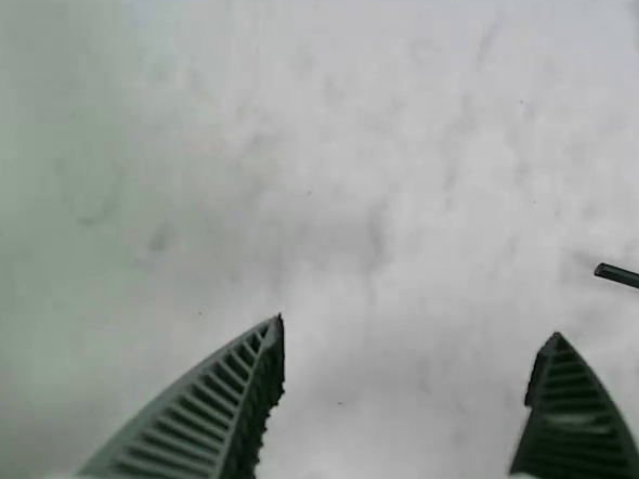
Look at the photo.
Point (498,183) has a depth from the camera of 18.3 centimeters.
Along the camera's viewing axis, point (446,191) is 18.3 centimeters out.
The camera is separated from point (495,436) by 17.6 centimeters.
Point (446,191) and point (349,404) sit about 8.6 centimeters from each other.
